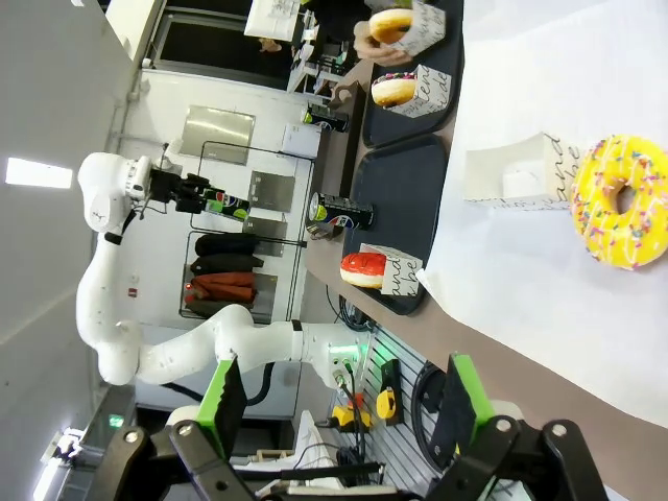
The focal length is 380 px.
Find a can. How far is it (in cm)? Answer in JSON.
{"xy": [337, 211], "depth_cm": 67.6}
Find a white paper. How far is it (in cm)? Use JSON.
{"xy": [582, 77], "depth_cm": 26.3}
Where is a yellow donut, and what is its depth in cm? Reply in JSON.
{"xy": [629, 239], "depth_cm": 18.7}
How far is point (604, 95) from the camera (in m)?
0.242
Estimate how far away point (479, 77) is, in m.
0.378
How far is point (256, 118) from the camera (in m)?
4.148
